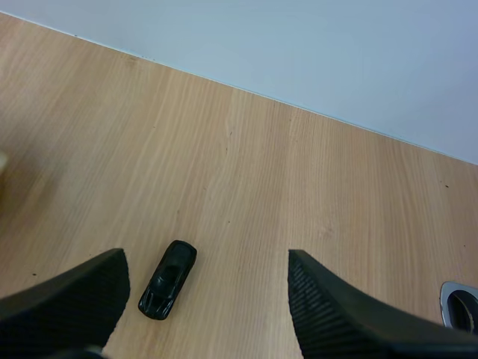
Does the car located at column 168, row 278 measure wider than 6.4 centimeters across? No.
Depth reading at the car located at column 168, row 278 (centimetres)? Approx. 24.5 centimeters.
